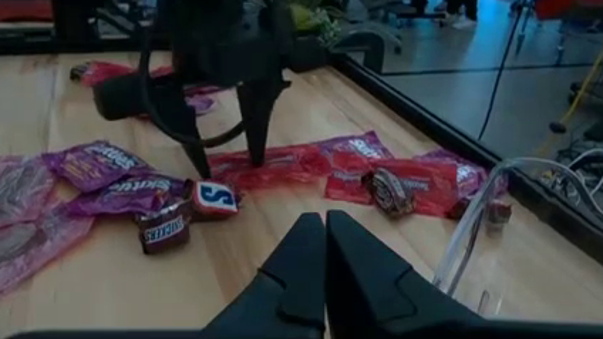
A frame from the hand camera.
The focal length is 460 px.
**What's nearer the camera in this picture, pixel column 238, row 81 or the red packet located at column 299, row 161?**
pixel column 238, row 81

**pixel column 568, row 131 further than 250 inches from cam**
no

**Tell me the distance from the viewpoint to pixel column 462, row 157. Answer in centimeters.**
46.7 centimeters

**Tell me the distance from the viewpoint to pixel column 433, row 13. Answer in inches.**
175.5 inches

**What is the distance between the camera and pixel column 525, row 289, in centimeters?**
32.2 centimeters

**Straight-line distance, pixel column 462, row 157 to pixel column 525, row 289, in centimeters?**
17.2 centimeters

